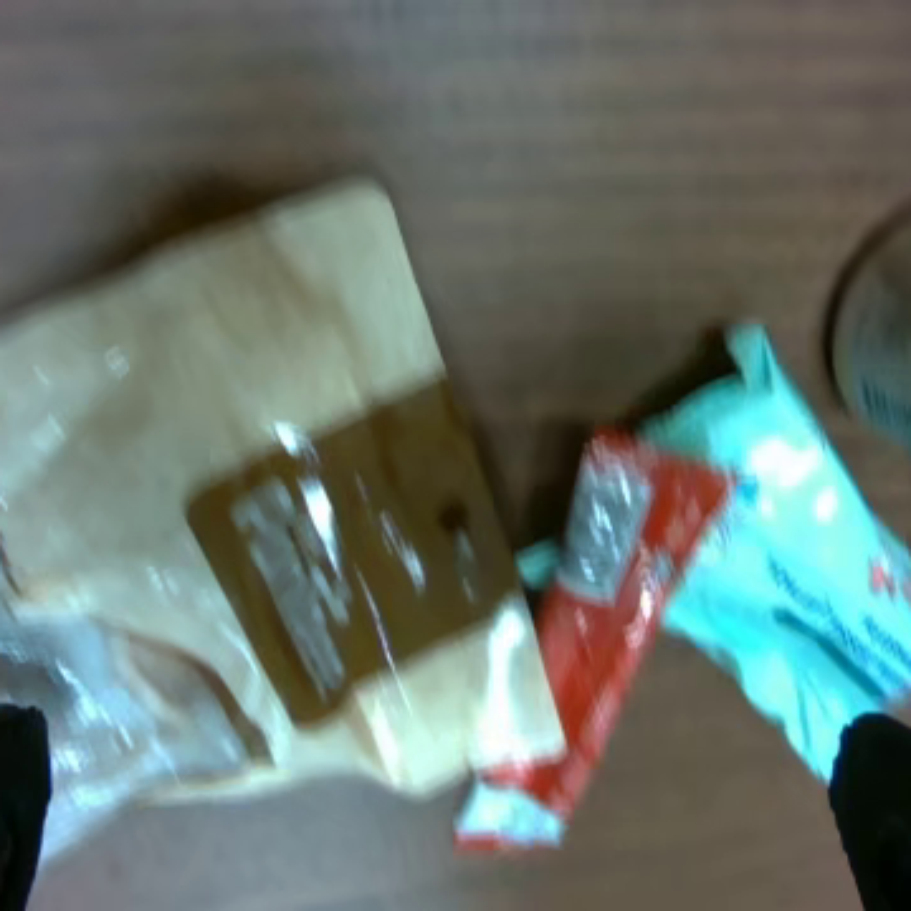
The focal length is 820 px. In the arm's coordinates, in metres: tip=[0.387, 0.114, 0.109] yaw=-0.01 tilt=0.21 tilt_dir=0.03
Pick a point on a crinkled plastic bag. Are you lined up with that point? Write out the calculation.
Crinkled plastic bag: at (140, 530)
Where the gripper would land: (356, 438)
Error right in the image ≈ -0.047 m
Error up in the image ≈ -0.016 m
Image right, in the arm's axes = (cos(yaw), sin(yaw)) = (cos(-0.01), sin(-0.01)) = (1.000, -0.010)
Image up, in the arm's axes = (-sin(yaw), cos(yaw)) = (0.010, 1.000)
Move = error right × image right + error up × image up = -0.047 × (1.000, -0.010) + (-0.016) × (0.010, 1.000) = (-0.047, -0.016) m
Target = tip + move = (0.387, 0.114) + (-0.047, -0.016) = (0.340, 0.098) m
Distance to move = √((-0.047)² + (-0.016)²) = 0.050 m
Lined up (within 0.02 m)? 0.050 ≥ 0.02, so no
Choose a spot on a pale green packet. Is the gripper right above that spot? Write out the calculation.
Pale green packet: at (811, 603)
Where the gripper would land: (356, 438)
Error right in the image ≈ 0.107 m
Error up in the image ≈ -0.045 m
Image right, in the arm's axes = (cos(yaw), sin(yaw)) = (cos(-0.01), sin(-0.01)) = (1.000, -0.010)
Image up, in the arm's axes = (-sin(yaw), cos(yaw)) = (0.010, 1.000)
Move = error right × image right + error up × image up = 0.107 × (1.000, -0.010) + (-0.045) × (0.010, 1.000) = (0.107, -0.046) m
Target = tip + move = (0.387, 0.114) + (0.107, -0.046) = (0.494, 0.068) m
Distance to move = √(0.107² + (-0.046)²) = 0.116 m
Lined up (within 0.02 m)? 0.116 ≥ 0.02, so no
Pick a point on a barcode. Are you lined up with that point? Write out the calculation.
Barcode: at (613, 489)
Where the gripper would land: (356, 438)
Error right in the image ≈ 0.055 m
Error up in the image ≈ -0.011 m
Image right, in the arm's axes = (cos(yaw), sin(yaw)) = (cos(-0.01), sin(-0.01)) = (1.000, -0.010)
Image up, in the arm's axes = (-sin(yaw), cos(yaw)) = (0.010, 1.000)
Move = error right × image right + error up × image up = 0.055 × (1.000, -0.010) + (-0.011) × (0.010, 1.000) = (0.055, -0.012) m
Target = tip + move = (0.387, 0.114) + (0.055, -0.012) = (0.442, 0.102) m
Distance to move = √(0.055² + (-0.012)²) = 0.056 m
Lined up (within 0.02 m)? 0.056 ≥ 0.02, so no
